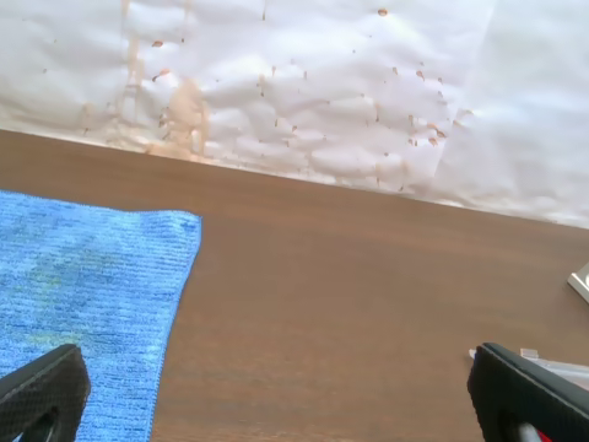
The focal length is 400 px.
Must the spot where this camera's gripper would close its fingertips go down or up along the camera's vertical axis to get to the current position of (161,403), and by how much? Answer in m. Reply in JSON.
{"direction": "down", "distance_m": 0.085}

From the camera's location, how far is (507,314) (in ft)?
1.425

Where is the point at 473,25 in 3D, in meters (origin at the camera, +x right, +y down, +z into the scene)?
(0.239, -0.263, 0.548)

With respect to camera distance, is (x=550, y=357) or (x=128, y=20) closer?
(x=550, y=357)

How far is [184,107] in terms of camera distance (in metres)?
0.577

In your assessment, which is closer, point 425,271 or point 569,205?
point 425,271

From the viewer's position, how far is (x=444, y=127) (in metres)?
0.608

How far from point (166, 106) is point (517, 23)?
49.7cm

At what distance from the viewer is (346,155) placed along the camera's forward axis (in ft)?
2.038

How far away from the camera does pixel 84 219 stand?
41.5cm

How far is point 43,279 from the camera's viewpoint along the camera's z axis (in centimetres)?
32.7

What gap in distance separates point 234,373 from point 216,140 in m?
0.397

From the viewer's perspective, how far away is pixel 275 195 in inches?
22.28

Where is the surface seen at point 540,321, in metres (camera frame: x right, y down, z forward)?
(0.260, 0.106, 0.436)

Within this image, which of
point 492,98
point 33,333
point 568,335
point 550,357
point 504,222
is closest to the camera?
point 33,333

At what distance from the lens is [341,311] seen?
0.382 metres

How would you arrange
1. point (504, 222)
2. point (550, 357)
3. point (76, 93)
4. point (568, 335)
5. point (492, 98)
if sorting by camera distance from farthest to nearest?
1. point (504, 222)
2. point (492, 98)
3. point (76, 93)
4. point (568, 335)
5. point (550, 357)

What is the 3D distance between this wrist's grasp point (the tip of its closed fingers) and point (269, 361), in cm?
22.7

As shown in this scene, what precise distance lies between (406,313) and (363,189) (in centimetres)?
28.5

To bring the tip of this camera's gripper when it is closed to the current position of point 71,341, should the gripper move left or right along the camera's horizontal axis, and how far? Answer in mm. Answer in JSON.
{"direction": "left", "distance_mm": 157}

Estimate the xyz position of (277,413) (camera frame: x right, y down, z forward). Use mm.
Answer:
(-12, 133, 273)

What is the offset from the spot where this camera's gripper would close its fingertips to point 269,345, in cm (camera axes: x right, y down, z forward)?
(-1.5, 6.6, 22.8)

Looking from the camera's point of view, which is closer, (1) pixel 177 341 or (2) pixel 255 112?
(1) pixel 177 341

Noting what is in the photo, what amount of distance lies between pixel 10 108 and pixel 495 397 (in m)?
0.697

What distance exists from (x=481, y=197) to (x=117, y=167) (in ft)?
1.857

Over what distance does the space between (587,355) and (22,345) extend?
497 mm

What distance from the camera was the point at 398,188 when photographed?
25.60 inches
